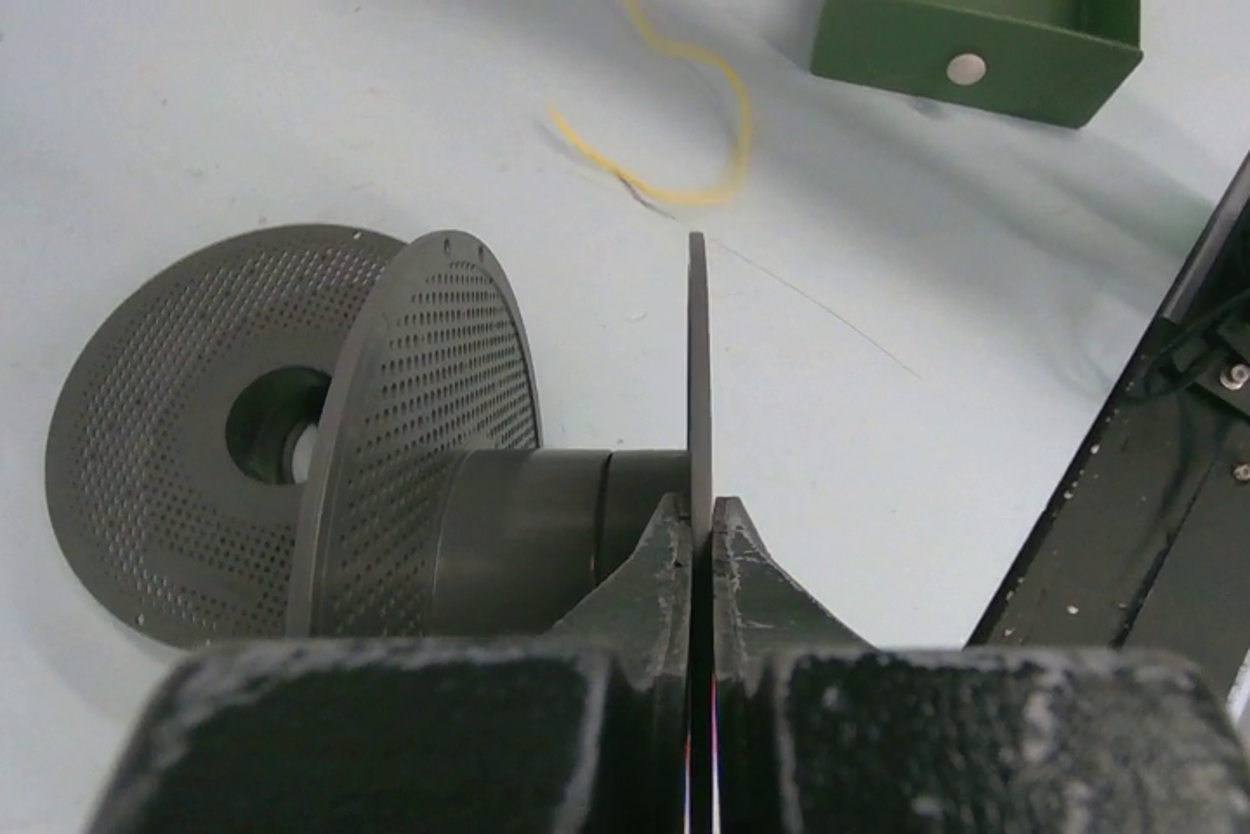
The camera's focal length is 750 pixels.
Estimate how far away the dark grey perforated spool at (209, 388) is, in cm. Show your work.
Physical span ≈ 18.1 cm
Edges: (135, 628), (258, 231)
Span in the image = sqrt((258 - 135)^2 + (628 - 231)^2) = 416 px
Distance from the camera = focal length * physical span / span in the image = 750 * 18.1 / 416 = 32.6 cm
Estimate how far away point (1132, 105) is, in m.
0.487
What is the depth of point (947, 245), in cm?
44.8
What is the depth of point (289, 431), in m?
0.375
